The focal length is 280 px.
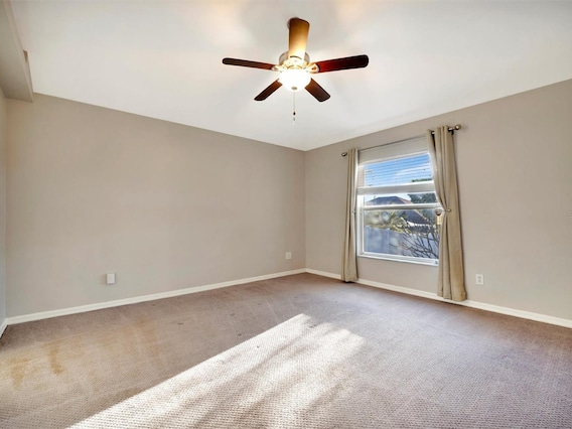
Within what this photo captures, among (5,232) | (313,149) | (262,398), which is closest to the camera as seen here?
(262,398)

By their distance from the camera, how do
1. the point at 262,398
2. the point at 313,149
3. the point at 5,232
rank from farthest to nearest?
the point at 313,149
the point at 5,232
the point at 262,398

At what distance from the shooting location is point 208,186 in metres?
4.08

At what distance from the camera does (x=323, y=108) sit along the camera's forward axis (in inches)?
133

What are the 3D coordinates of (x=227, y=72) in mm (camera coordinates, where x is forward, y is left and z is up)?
(2520, 540, 1302)

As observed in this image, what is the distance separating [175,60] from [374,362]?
289cm

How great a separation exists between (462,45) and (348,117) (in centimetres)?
160

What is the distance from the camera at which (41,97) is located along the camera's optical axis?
9.45ft

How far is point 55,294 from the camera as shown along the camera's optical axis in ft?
9.60

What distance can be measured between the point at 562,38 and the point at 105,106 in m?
4.36

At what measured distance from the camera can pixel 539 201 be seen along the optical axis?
283 cm

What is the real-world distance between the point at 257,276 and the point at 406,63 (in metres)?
3.53

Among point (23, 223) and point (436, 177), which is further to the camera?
point (436, 177)

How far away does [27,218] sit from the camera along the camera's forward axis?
279 centimetres

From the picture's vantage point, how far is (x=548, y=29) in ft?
6.67

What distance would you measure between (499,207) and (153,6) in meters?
3.69

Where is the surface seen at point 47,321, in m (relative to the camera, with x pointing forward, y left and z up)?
(2.76, 2.41, -1.09)

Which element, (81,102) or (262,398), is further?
(81,102)

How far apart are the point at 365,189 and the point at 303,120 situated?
1473 mm

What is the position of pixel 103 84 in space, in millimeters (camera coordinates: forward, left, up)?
(2712, 1811, 1291)

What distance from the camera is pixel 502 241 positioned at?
307cm

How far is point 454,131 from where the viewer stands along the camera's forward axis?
3405 mm

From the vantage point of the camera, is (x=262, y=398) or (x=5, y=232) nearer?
(x=262, y=398)
